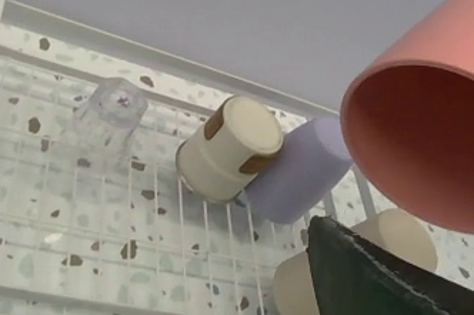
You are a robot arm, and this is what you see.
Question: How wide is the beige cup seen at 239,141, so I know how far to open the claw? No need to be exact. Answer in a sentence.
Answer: Width-wise, the beige cup seen at 239,141 comes in at 65 millimetres.

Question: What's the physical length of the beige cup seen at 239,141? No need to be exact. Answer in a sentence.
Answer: The longest side of the beige cup seen at 239,141 is approximately 103 millimetres.

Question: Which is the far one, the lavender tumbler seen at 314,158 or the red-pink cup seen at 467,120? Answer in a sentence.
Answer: Of the pair the lavender tumbler seen at 314,158 and the red-pink cup seen at 467,120, the one farther out is the lavender tumbler.

